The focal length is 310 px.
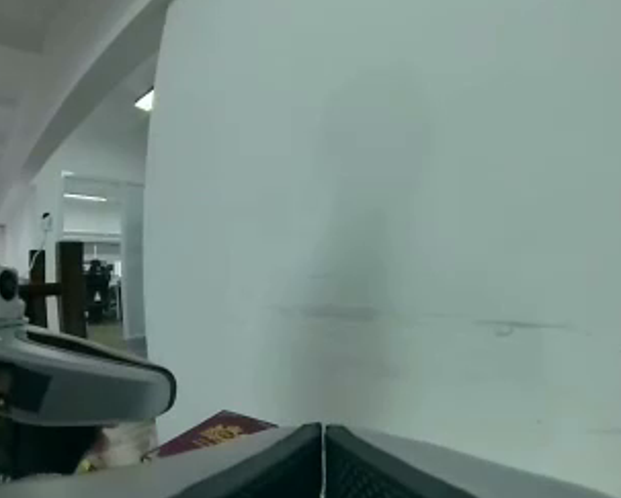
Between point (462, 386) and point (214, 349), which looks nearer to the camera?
point (462, 386)

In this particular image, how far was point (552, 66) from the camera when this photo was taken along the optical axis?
13.38 inches

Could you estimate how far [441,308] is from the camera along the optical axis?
1.390ft

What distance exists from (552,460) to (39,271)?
3.585m

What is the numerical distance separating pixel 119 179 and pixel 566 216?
15.943 feet

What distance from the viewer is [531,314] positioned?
0.352 metres

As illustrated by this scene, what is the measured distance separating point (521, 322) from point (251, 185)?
54.7 centimetres

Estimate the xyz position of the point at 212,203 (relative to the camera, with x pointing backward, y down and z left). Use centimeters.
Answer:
(-70.9, -10.7, 22.9)

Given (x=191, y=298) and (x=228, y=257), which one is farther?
(x=191, y=298)

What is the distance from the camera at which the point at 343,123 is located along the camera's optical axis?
0.525 meters

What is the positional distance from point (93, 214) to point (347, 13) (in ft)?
15.497

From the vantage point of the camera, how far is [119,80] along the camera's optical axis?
1.406 metres

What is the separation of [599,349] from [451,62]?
18.24 inches

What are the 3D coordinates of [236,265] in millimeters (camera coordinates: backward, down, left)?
(-657, 34, 159)

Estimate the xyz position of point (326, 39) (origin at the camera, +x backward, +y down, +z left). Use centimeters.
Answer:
(-55.0, -40.7, -2.8)

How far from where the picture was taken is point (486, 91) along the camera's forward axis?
0.394 meters

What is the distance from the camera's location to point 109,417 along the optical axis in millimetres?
124

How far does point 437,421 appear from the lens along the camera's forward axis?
0.412 m

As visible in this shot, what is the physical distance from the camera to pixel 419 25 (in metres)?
0.450

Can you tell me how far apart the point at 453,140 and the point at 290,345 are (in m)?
0.452

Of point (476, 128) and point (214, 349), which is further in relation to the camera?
point (214, 349)

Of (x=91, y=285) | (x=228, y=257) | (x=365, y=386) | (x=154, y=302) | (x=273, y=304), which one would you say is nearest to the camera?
(x=365, y=386)

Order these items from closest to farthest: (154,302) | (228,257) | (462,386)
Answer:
(462,386)
(228,257)
(154,302)
